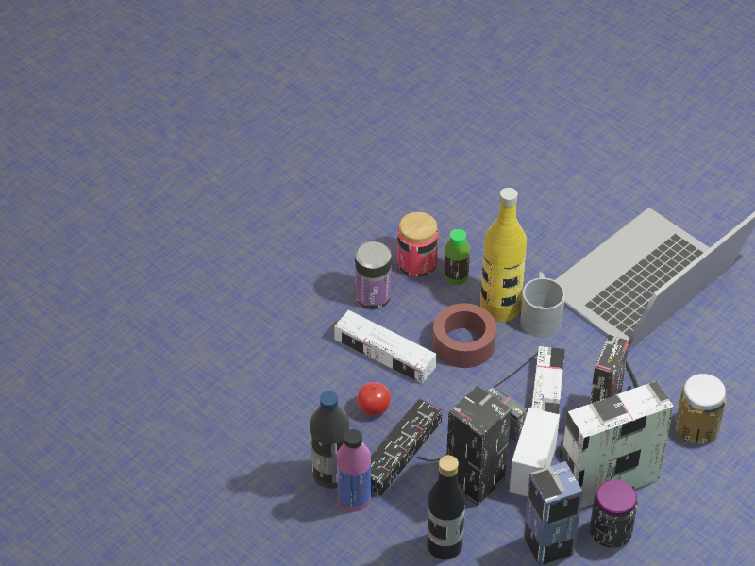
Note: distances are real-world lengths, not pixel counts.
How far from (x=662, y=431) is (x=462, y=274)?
56.9cm

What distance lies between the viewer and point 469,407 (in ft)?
9.829

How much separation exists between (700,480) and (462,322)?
1.736 ft

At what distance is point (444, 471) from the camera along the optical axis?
2.878m

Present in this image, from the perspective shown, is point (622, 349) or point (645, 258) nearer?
point (622, 349)

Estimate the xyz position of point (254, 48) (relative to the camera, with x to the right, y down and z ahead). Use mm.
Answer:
(-264, -502, 3900)

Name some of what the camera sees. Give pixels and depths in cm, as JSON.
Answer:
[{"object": "bottle", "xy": [327, 439], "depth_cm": 302.8}, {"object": "jar", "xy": [700, 408], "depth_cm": 311.9}]

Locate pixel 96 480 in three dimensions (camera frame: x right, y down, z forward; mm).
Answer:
(-485, 341, 3143)

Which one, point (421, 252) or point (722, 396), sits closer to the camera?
point (722, 396)

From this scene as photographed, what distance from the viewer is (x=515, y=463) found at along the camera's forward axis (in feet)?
10.041

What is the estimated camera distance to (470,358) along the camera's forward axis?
329.2cm

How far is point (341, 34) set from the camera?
3.930m

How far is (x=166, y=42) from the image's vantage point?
12.835 feet

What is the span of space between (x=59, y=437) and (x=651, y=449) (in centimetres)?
103.0

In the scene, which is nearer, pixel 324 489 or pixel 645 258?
pixel 324 489

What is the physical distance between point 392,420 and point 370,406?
0.184 ft

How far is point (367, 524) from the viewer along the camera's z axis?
3.082m

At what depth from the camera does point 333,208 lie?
3580 mm
